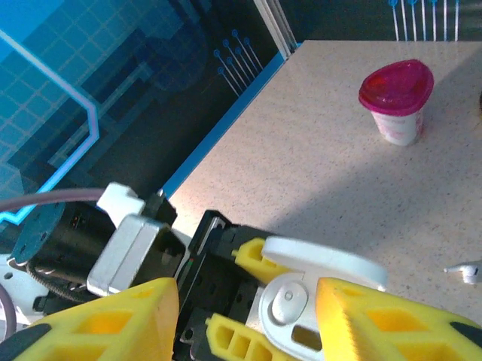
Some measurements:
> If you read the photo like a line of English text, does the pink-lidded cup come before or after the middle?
after
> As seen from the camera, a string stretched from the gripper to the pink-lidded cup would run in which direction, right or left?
right
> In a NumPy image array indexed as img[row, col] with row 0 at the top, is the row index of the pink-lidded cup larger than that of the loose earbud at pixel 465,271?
no
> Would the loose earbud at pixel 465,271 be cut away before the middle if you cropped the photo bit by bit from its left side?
no
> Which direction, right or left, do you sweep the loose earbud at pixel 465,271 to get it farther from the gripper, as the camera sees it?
right
